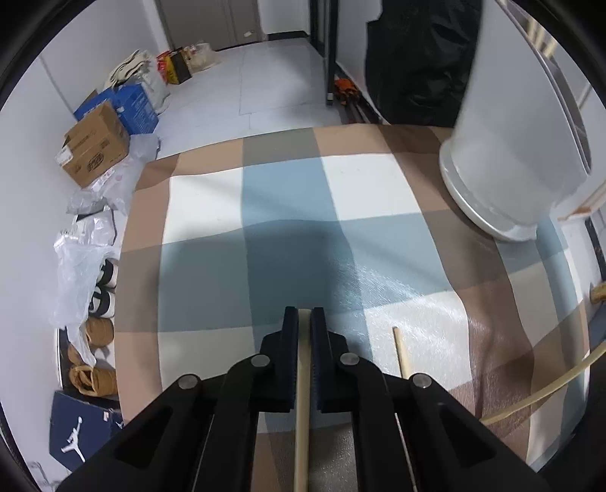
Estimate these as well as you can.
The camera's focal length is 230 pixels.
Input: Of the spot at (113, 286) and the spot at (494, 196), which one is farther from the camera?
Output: the spot at (113, 286)
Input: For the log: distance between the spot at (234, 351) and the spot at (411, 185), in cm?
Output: about 16.7 centimeters
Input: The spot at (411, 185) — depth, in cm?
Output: about 15.8 centimeters
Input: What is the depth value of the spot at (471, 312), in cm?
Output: about 11.8 centimeters
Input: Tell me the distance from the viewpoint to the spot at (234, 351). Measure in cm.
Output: about 11.7 centimeters
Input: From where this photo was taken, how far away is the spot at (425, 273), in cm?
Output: about 13.1 centimeters
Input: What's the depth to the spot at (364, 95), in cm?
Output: about 74.3 centimeters
